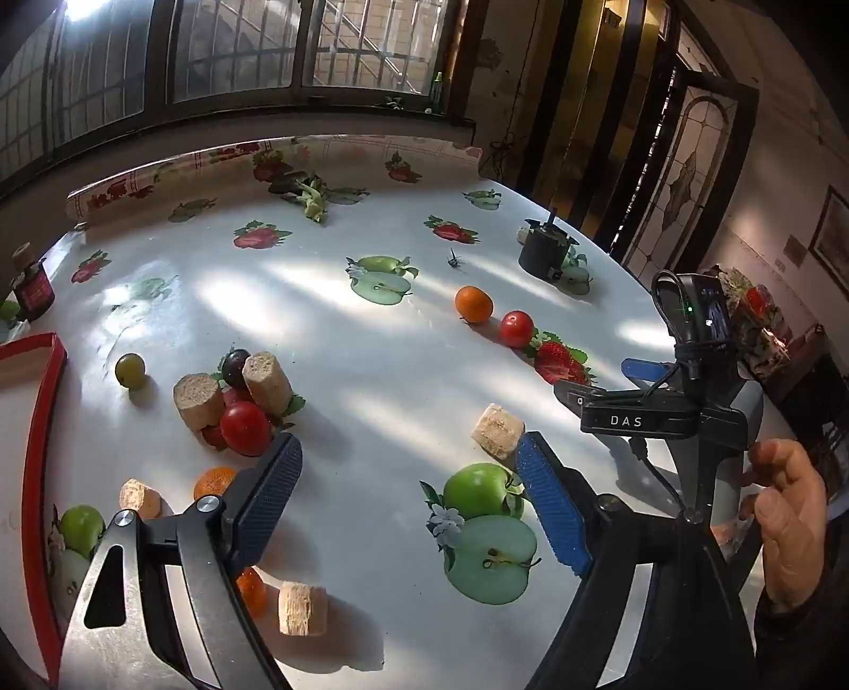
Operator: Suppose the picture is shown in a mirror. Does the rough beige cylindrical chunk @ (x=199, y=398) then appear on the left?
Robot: no
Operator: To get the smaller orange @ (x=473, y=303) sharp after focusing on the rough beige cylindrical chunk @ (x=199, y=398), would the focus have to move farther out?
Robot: yes
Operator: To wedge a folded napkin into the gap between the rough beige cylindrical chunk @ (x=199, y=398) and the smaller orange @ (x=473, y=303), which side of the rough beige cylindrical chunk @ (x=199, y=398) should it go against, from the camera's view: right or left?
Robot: right
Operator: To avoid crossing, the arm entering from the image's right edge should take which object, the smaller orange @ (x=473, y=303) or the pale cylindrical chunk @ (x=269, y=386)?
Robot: the smaller orange
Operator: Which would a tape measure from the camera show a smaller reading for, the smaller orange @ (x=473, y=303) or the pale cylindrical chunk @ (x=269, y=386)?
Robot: the pale cylindrical chunk
